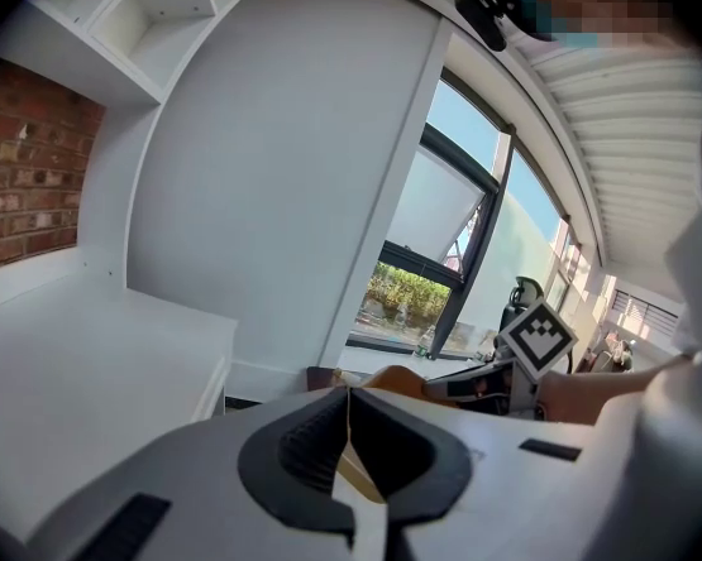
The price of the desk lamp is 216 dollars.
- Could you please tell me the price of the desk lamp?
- The desk lamp's price is 216 dollars.
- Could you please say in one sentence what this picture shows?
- It shows a wide-angle view from a gripper with black fingers in a bright room with white furniture, a grey panel and windows.
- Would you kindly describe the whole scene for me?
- The photo is a fisheye view of an indoor space, with a black two-fingered gripper at the bottom and white furniture and a patch of red brick on the left. A large plain panel stands in the middle, beside dark-framed windows that look out on greenery and blue sky. On the right, an arm reaches in near a device carrying a black-and-white square marker, beneath a ridged white ceiling.
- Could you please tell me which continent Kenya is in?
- Kenya is in Africa.
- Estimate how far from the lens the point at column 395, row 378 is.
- Roughly 25.5 cm.
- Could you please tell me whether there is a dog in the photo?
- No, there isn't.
